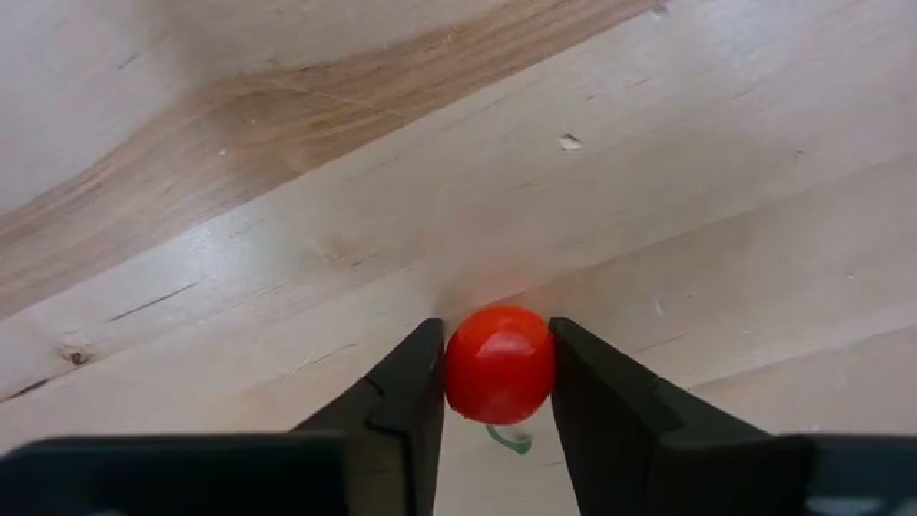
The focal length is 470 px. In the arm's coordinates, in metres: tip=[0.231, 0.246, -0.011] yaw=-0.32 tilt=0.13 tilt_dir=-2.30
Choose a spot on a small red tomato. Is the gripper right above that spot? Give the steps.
Small red tomato: at (502, 343)
Spot straight below the gripper: (504, 343)
Error right in the picture ~ 0.000 m
Error up in the picture ~ 0.009 m
Picture right, in the arm's axes = (cos(yaw), sin(yaw)) = (cos(-0.32), sin(-0.32)) = (0.949, -0.315)
Picture up, in the arm's axes = (-sin(yaw), cos(yaw)) = (0.315, 0.949)
Move = error right * picture right + error up * picture up = 0.000 * (0.949, -0.315) + 0.009 * (0.315, 0.949) = (0.003, 0.009) m
Target = tip + move = (0.231, 0.246) + (0.003, 0.009) = (0.234, 0.255) m
Distance to move = sqrt(0.003**2 + 0.009**2) = 0.009 m
Lined up (within 0.02 m)? 0.009 < 0.02, so yes
